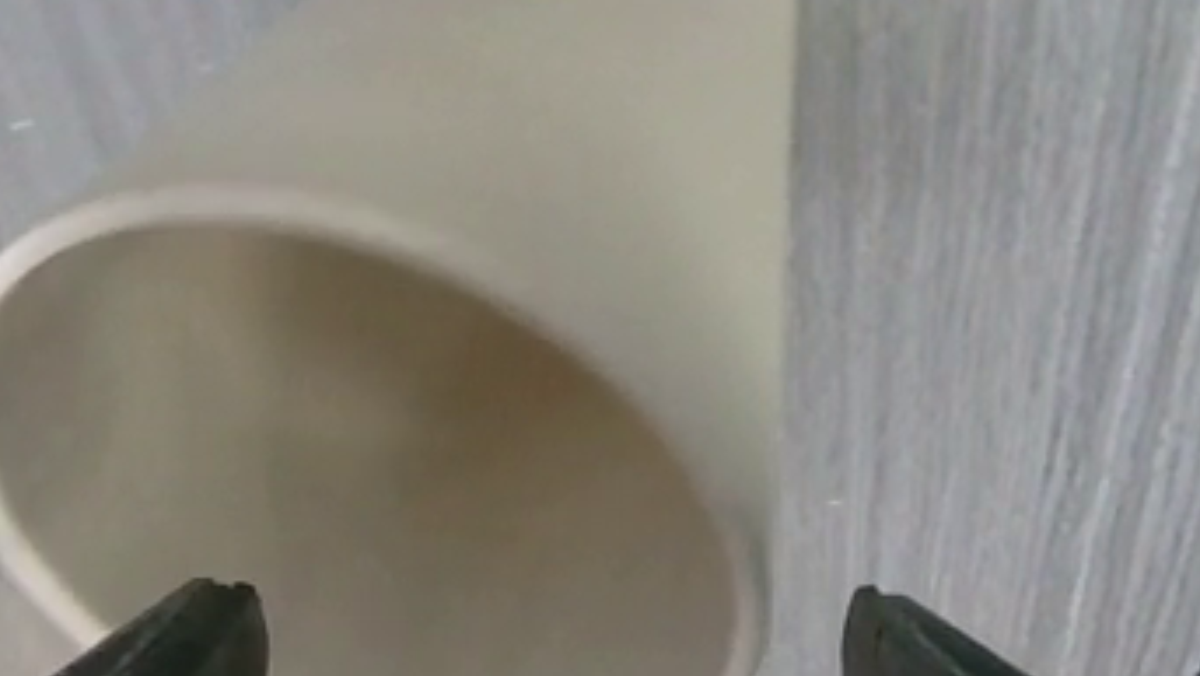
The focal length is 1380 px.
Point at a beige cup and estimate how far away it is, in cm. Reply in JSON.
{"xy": [404, 345], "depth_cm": 19.9}
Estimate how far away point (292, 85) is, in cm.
13.1
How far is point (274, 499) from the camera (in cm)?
18.4
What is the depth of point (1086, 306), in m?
0.25
